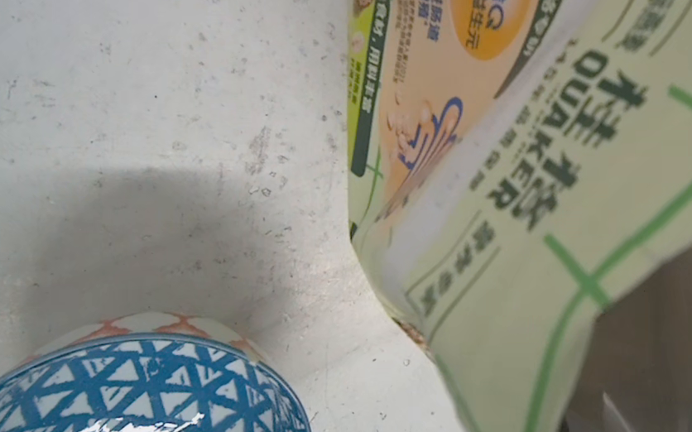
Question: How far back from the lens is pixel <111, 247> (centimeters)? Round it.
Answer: Approximately 26 centimeters.

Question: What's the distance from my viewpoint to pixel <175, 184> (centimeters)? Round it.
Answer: Approximately 25 centimeters.

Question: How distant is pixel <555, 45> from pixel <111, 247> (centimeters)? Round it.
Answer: Approximately 22 centimeters.

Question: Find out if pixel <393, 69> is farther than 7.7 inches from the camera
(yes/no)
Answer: No.

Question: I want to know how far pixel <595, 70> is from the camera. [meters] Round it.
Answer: Approximately 0.07 meters.

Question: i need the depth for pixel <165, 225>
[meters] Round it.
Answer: Approximately 0.26 meters.

